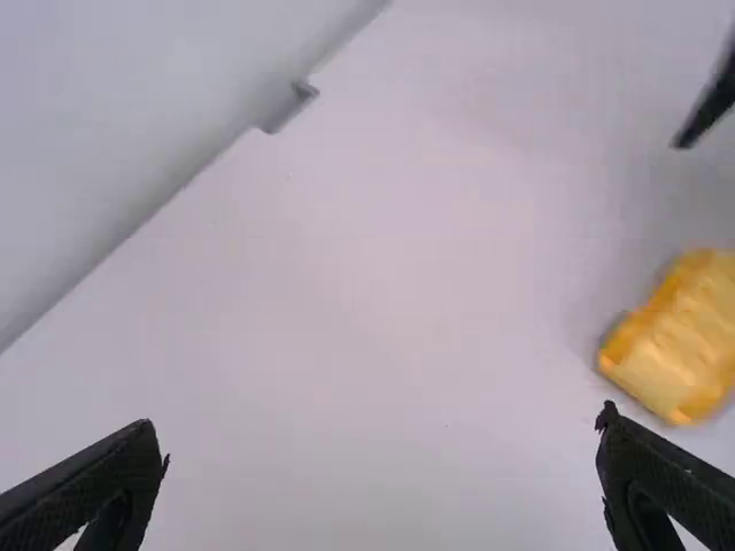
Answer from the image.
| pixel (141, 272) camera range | 39 centimeters. |
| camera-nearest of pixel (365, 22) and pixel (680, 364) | Pixel (680, 364). |
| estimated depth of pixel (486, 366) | 28 centimeters. |
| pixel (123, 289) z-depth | 39 centimeters. |
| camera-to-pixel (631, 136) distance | 33 centimeters. |
